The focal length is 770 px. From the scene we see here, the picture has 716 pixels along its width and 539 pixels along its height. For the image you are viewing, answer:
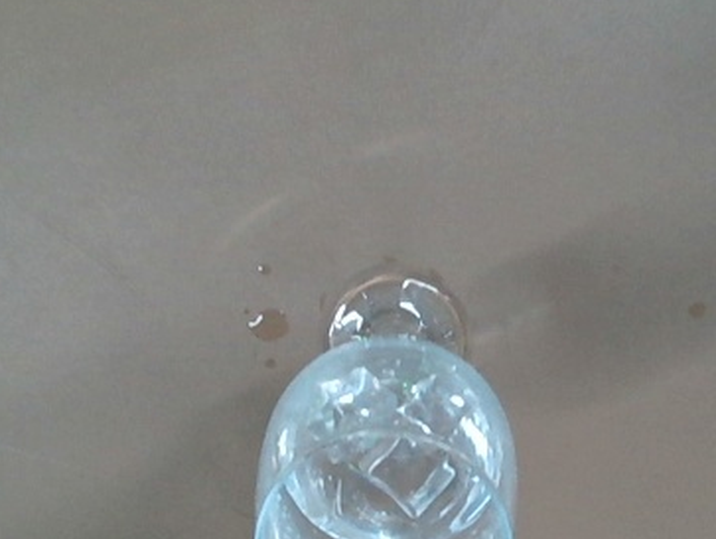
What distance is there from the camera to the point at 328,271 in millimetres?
373

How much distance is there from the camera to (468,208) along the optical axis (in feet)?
1.190

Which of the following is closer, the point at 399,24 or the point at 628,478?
the point at 399,24

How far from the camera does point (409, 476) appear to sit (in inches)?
9.37

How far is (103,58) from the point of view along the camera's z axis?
36.5 cm

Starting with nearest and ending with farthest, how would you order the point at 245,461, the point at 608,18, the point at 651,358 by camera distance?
1. the point at 608,18
2. the point at 651,358
3. the point at 245,461

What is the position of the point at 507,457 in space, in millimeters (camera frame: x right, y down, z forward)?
(49, 61, 243)

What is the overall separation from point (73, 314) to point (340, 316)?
5.22 inches

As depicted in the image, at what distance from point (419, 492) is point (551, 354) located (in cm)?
15.8

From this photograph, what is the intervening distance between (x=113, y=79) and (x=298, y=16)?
0.091 metres

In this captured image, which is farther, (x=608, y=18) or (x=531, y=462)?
(x=531, y=462)

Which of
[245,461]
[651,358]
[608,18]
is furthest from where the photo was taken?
[245,461]

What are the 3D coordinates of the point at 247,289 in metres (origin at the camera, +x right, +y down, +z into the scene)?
(-0.053, 0.010, 0.378)

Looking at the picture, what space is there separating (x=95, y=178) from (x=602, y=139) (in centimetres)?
23.9

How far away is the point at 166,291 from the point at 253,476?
0.105 metres

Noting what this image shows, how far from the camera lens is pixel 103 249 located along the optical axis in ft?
1.248

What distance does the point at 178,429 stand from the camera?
1.290 feet

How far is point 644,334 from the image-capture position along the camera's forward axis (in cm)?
36.6

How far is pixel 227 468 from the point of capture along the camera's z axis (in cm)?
39.5

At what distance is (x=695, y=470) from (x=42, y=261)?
344mm

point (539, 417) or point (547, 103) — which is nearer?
point (547, 103)

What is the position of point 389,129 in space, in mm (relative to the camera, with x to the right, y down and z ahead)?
(15, -64, 360)

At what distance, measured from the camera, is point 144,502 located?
1.319ft
